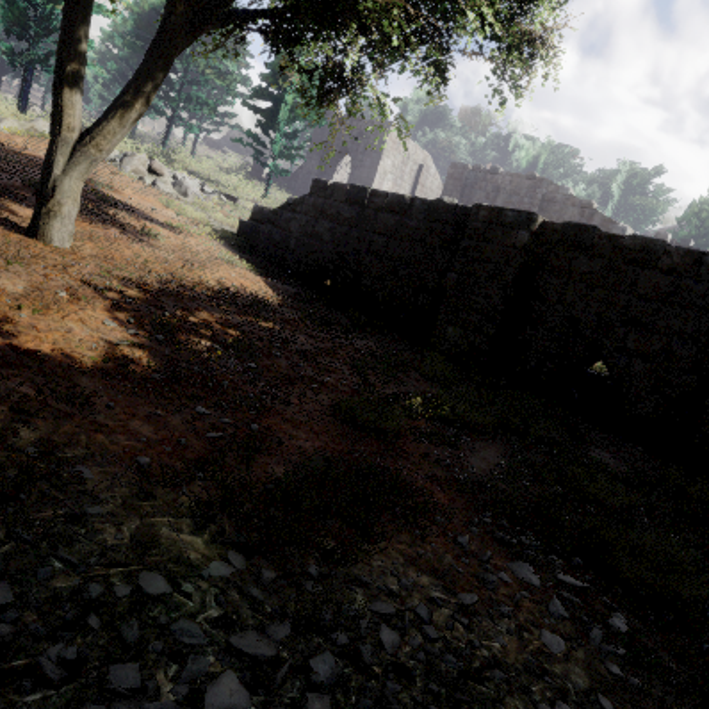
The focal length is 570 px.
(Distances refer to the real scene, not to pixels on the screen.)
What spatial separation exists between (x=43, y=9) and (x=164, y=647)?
29.0 meters

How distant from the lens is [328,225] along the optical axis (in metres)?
13.7

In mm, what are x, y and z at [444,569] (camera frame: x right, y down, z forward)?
(661, 1577, 4033)

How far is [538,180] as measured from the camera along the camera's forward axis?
103 feet

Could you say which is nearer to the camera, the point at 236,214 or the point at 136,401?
the point at 136,401

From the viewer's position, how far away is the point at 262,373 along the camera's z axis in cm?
685

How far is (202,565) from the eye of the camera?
3.35 m

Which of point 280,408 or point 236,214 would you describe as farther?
point 236,214

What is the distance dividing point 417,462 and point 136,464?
2784mm

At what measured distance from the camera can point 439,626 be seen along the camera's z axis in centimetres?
342

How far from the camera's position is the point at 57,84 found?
7971mm

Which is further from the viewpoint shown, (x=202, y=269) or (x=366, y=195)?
(x=366, y=195)

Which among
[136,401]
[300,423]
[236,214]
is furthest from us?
[236,214]

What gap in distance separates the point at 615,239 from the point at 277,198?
25924mm

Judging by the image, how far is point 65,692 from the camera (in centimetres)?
235

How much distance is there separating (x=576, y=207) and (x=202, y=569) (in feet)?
101

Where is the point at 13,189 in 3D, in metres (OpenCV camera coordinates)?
(-5.84, -2.78, 10.35)

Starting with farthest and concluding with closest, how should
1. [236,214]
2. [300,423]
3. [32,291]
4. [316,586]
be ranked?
[236,214], [32,291], [300,423], [316,586]

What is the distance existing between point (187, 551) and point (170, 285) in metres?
5.71

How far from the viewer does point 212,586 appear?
3208 millimetres

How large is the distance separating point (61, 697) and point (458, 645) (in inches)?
82.9

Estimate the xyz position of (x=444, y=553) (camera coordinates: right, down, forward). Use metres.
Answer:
(0.69, 1.53, 4.24)

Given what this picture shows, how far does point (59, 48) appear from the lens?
7.93m
